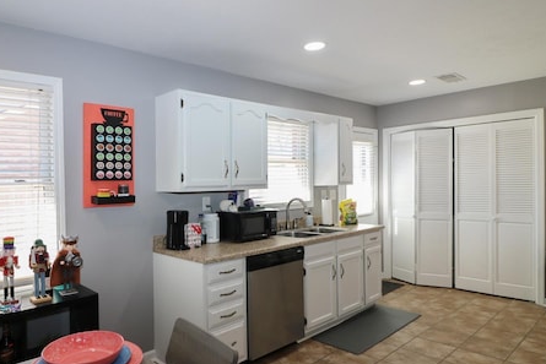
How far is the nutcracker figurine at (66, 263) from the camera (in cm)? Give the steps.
Edge pixels: (70, 236), (63, 289)
Physical size ~ 35.7 cm
Size in pixels = sqrt((70 - 63)**2 + (289 - 236)**2) = 53 px
Focal length ~ 410 px
Distance from the camera = focal length * physical size / size in pixels = 410 * 35.7 / 53 = 276.2 cm
